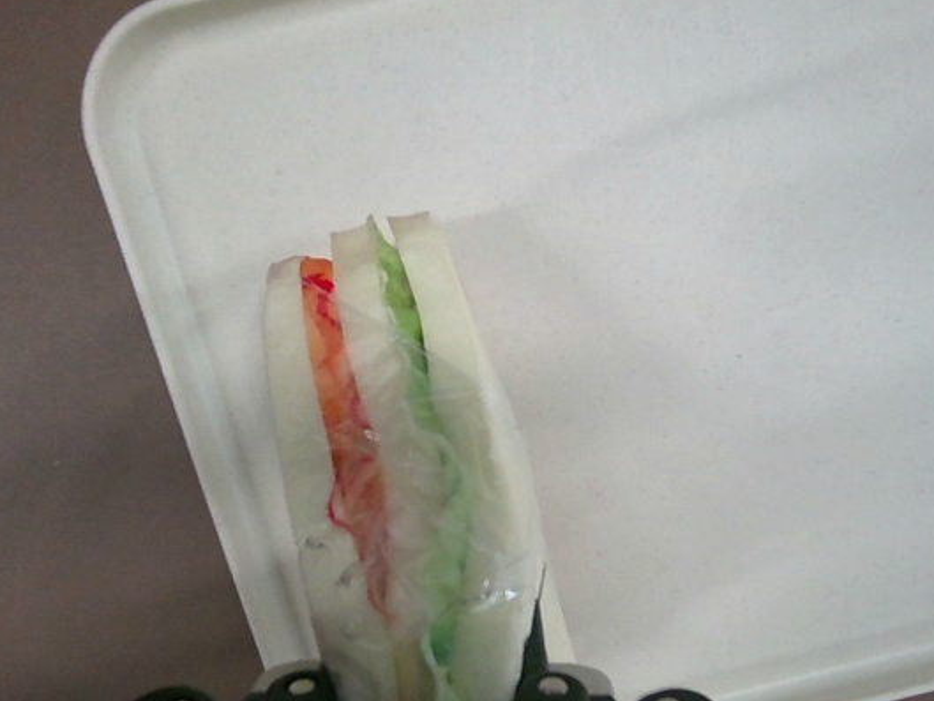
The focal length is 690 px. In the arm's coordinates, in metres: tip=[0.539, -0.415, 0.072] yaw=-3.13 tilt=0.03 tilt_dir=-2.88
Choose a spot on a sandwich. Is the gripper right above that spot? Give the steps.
Sandwich: at (405, 511)
Where the gripper would land: (448, 632)
Error right in the image ≈ -0.006 m
Error up in the image ≈ 0.040 m
Image right, in the arm's axes = (cos(yaw), sin(yaw)) = (cos(-3.13), sin(-3.13)) = (-1.000, -0.012)
Image up, in the arm's axes = (-sin(yaw), cos(yaw)) = (0.012, -1.000)
Move = error right × image right + error up × image up = -0.006 × (-1.000, -0.012) + 0.040 × (0.012, -1.000) = (0.006, -0.040) m
Goal = tip + move = (0.539, -0.415) + (0.006, -0.040) = (0.545, -0.455) m
Distance to move = √(0.006² + (-0.040)²) = 0.040 m
Lined up (within 0.02 m)? 0.040 ≥ 0.02, so no
